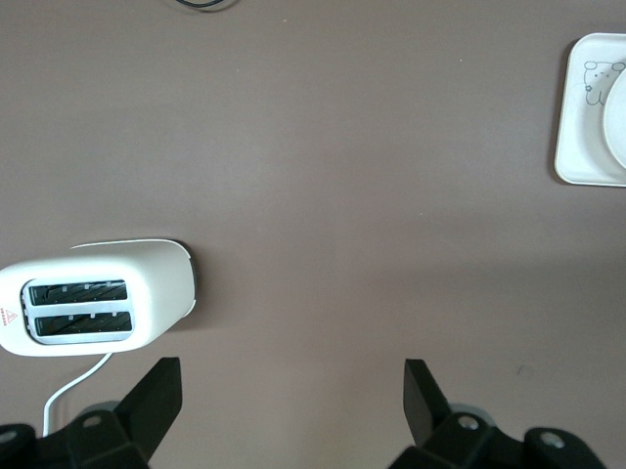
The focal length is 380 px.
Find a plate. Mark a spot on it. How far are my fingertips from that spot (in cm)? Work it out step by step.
Where the fingertips would meet: pixel (292, 381), depth ≈ 16.4 cm
Plate: pixel (585, 160), depth ≈ 58.6 cm
Ahead = object depth - fingertip depth = 58.6 - 16.4 = 42.2 cm
Right of the fingertips ≈ 43.1 cm
Down from the fingertips ≈ -18.4 cm
Distance = sqrt(ahead^2 + right^2 + down^2) = sqrt(42.2^2 + 43.1^2 + (-18.4)^2) = 63.1 cm
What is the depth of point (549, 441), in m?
0.095
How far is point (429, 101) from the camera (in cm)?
58.7
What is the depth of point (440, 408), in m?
0.116
